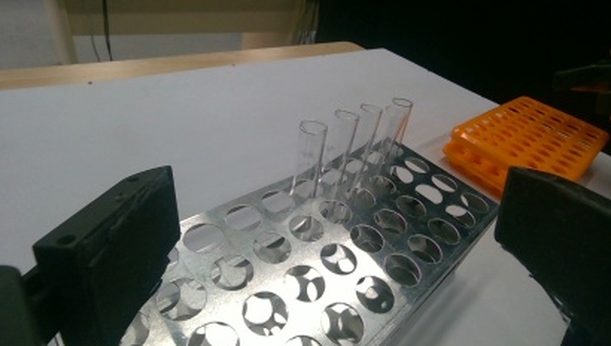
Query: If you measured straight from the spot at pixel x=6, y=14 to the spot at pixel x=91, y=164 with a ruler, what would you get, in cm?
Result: Around 287.2 centimeters.
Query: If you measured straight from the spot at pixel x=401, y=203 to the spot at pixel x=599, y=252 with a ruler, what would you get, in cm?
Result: Around 13.9 centimeters.
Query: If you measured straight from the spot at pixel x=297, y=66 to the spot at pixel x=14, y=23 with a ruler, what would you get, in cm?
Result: Around 258.7 centimeters.
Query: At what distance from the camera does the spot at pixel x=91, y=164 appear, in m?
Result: Around 0.278 meters.
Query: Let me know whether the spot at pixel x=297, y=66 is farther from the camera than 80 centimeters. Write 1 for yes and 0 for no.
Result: 0
